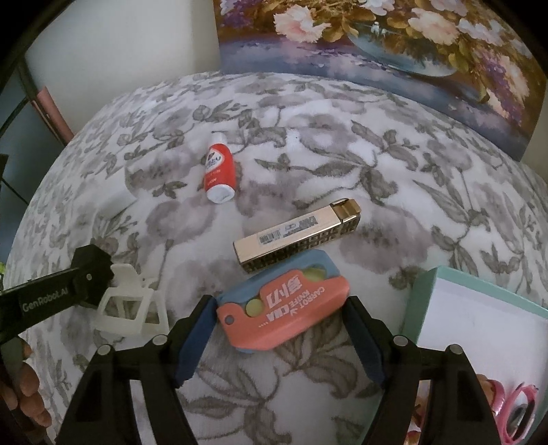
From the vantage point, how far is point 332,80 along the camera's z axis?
24.7cm

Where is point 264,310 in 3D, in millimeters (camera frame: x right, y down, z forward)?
(-7, 36, 105)

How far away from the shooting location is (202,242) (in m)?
0.147

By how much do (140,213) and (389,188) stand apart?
0.731ft

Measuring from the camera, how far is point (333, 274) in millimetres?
109

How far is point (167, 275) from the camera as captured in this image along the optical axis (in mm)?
139

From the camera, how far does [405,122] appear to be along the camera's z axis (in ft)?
0.630

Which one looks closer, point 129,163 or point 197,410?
point 197,410

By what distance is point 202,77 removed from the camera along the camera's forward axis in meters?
0.309

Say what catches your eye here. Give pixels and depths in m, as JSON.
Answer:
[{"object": "teal-rimmed box", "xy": [425, 291], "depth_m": 0.094}, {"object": "coral-and-blue plastic carrot knife", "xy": [285, 306], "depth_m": 0.104}]

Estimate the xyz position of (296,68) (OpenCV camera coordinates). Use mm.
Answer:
(30, -282, 258)

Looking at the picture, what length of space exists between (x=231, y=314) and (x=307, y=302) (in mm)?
41

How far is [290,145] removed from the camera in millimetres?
180

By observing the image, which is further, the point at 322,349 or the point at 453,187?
the point at 453,187

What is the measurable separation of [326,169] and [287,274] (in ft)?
0.322

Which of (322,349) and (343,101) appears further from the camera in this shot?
(343,101)

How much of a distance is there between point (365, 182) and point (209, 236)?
0.423ft

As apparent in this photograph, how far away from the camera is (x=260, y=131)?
0.634 feet
